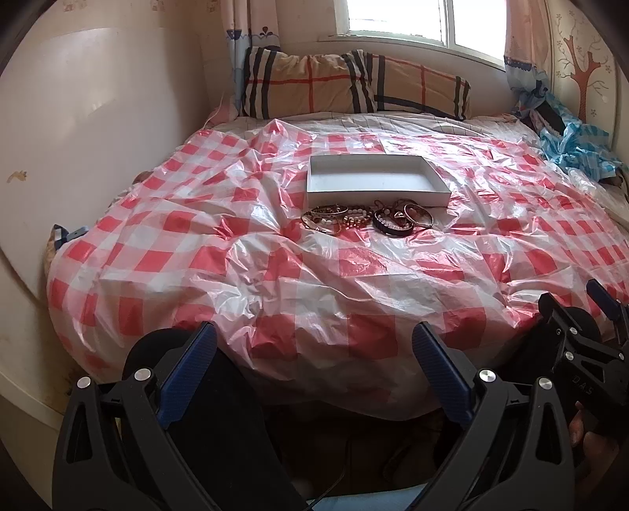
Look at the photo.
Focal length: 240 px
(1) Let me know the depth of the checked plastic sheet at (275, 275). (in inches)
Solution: 12.3 inches
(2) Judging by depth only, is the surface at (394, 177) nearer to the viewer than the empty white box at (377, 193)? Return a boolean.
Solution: false
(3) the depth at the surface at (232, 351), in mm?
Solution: 252 millimetres
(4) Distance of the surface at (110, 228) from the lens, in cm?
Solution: 40.6 centimetres
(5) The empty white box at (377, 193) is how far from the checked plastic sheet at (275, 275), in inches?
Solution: 9.8 inches
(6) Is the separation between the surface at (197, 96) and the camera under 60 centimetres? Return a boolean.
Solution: false
